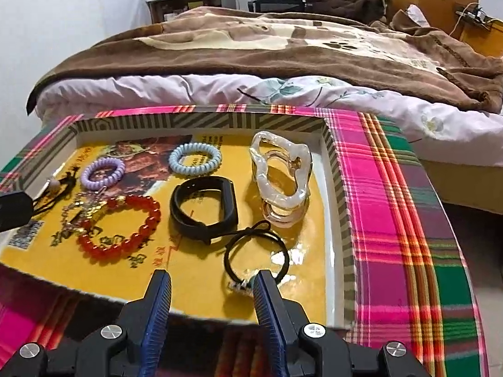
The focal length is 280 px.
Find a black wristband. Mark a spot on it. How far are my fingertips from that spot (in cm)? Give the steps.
Where the fingertips would meet: pixel (212, 285), depth ≈ 12.9 cm
Black wristband: pixel (190, 228), depth ≈ 20.4 cm
Ahead = object depth - fingertip depth = 20.4 - 12.9 = 7.5 cm
Right of the fingertips ≈ -1.5 cm
Down from the fingertips ≈ -2.2 cm
Total distance = √(ahead² + right² + down²) = √(7.5² + (-1.5)² + (-2.2)²) = 8.0 cm
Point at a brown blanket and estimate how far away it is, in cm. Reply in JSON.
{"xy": [402, 56], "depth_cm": 83.4}
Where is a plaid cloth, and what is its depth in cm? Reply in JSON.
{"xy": [412, 277], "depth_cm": 16.8}
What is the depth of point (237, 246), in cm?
20.7
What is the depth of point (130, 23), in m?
1.93
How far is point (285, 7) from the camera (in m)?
2.01
